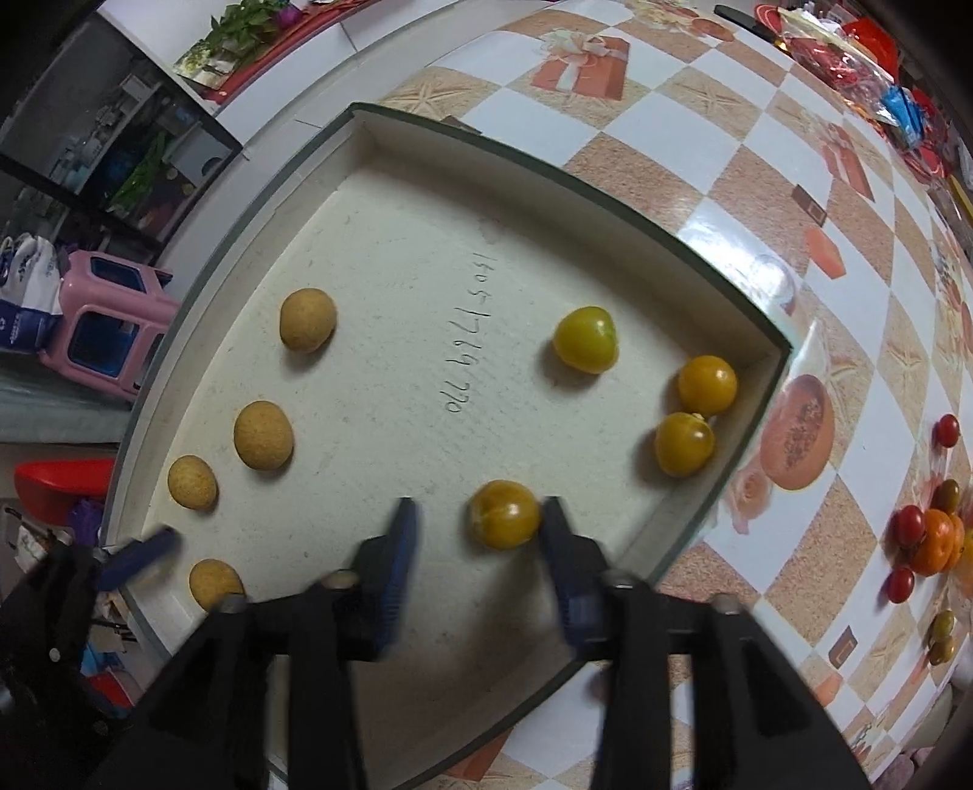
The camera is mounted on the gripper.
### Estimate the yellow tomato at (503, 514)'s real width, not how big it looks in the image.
2.2 centimetres

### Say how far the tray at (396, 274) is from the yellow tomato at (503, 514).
10.1 centimetres

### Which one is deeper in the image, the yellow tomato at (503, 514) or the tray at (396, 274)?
the tray

